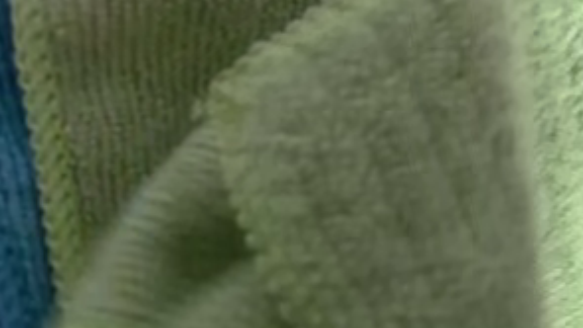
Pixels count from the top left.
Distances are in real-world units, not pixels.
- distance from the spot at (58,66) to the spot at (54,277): 32 millimetres
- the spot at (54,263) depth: 103 millimetres
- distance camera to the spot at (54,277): 103 millimetres
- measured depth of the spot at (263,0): 113 millimetres
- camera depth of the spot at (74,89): 106 millimetres
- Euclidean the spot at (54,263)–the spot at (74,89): 27 millimetres
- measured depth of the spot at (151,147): 109 millimetres
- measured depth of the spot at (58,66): 105 millimetres
